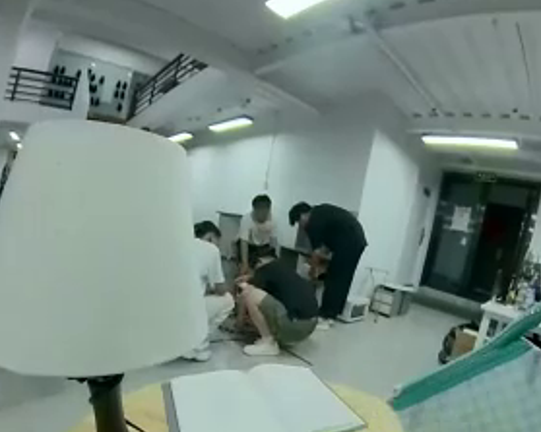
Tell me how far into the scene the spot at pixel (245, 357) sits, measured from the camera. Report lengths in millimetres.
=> About 2063 mm.
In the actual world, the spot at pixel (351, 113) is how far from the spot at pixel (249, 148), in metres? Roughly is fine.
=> About 2.10 m.
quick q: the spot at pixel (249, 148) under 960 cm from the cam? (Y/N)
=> Y.
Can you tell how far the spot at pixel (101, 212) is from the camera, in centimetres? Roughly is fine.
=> About 20 cm.
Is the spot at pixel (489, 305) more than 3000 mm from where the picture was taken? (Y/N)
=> N.
